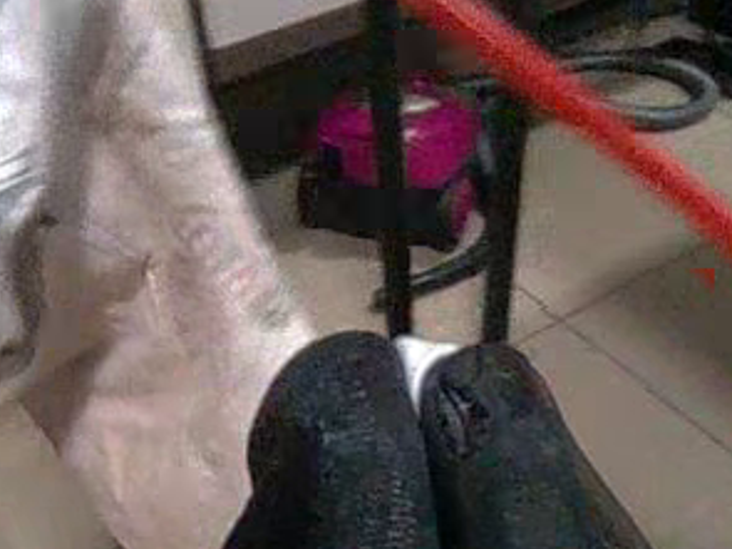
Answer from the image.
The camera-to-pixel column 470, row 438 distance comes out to 7.7 centimetres.
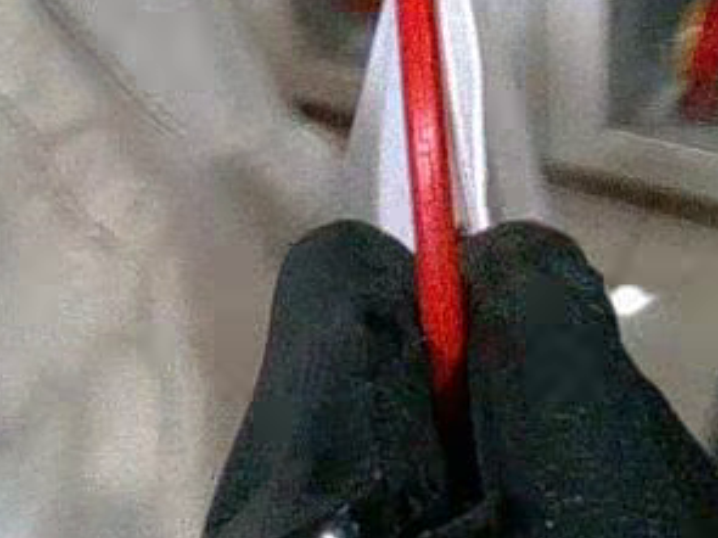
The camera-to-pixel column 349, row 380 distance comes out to 6.9 centimetres.
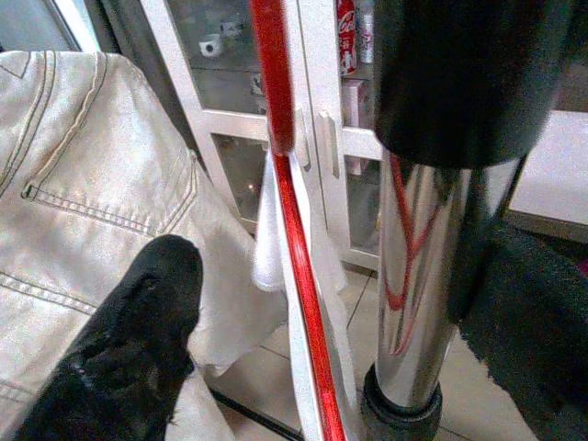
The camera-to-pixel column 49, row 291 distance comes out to 28.9 centimetres.
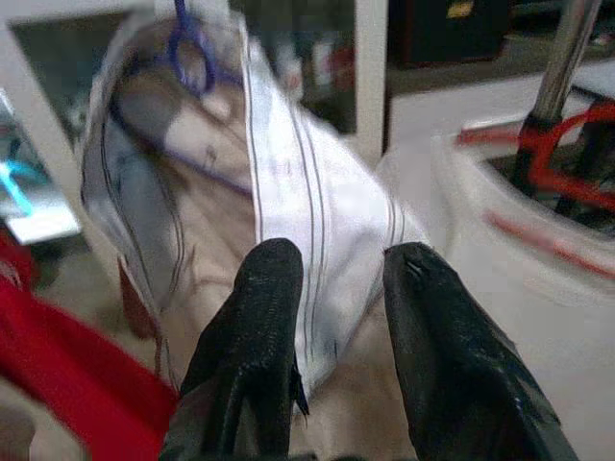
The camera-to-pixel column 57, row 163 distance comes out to 73.3 centimetres.
